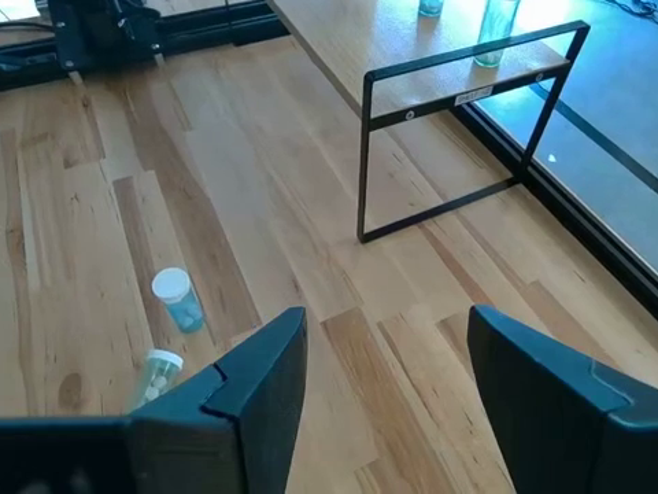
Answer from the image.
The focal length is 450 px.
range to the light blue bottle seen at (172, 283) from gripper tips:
27 centimetres
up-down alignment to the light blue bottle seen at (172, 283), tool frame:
down: 9 centimetres
